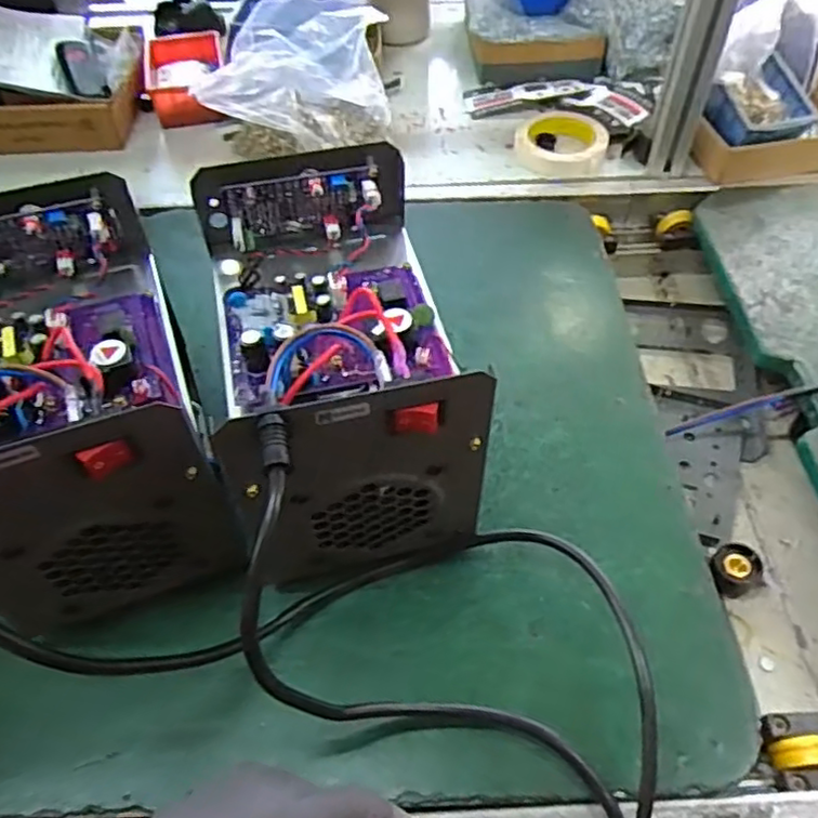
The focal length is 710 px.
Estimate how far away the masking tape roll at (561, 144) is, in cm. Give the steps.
Endpoints: (513, 144), (609, 144)
Real span ≈ 11.1 cm
Span in pixels = 609 − 513 = 96 px
Distance from the camera = focal length × real span ÷ span in pixels = 710 × 11.1 ÷ 96 = 82.1 cm
